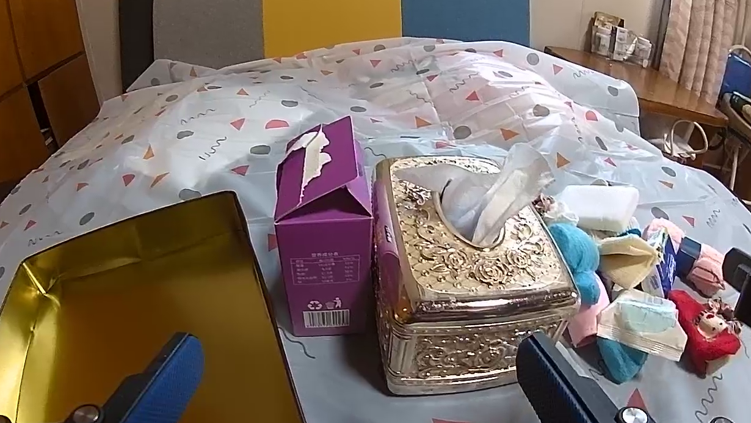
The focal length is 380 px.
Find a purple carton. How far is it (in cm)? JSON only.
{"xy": [323, 214], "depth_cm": 22.2}
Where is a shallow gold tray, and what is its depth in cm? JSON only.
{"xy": [88, 308], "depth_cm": 30.6}
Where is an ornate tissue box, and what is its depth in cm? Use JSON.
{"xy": [458, 305], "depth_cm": 19.2}
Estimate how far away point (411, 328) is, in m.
0.20
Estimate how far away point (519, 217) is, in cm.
24.3
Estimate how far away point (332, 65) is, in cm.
89.0
